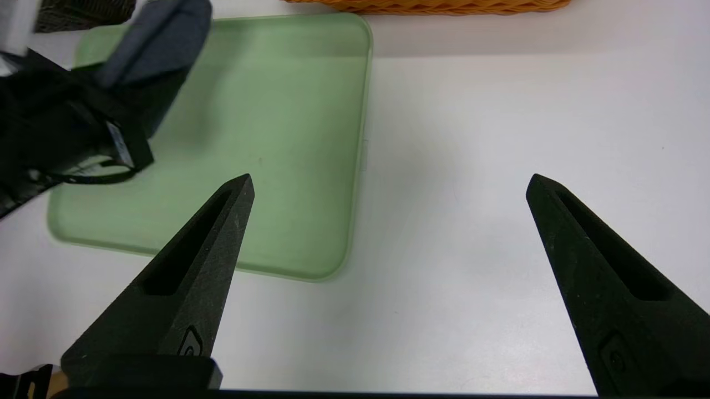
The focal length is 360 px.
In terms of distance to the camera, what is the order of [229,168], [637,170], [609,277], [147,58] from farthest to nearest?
[229,168]
[637,170]
[147,58]
[609,277]

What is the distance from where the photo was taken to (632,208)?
0.289m

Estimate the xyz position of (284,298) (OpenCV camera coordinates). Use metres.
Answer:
(-0.072, 0.095, 0.354)

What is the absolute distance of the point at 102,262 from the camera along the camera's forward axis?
1.363 feet

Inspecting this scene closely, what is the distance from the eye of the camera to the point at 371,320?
330 millimetres

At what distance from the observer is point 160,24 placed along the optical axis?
246mm

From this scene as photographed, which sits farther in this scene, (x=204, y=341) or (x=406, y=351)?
(x=406, y=351)

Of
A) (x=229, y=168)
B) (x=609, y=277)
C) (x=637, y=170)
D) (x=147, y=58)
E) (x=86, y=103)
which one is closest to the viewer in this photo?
(x=609, y=277)

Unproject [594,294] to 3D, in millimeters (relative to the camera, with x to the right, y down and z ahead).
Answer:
(54, 21, 81)

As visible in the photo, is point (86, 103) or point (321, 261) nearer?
point (86, 103)

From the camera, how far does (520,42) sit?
1.077 feet

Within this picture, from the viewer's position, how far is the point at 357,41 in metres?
0.367

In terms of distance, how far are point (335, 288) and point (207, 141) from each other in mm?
215

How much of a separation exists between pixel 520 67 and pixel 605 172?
0.386ft

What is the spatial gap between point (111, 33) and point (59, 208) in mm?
228

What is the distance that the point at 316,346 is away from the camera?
34.0cm

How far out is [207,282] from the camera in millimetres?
82

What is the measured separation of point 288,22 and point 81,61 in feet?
0.954

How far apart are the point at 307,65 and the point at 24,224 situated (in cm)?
41.7

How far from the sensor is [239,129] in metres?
0.388

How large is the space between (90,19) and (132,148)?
1.024ft

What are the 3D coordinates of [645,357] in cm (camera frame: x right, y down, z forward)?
(5.3, 2.9, 6.5)

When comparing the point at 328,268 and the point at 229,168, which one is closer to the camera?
the point at 328,268
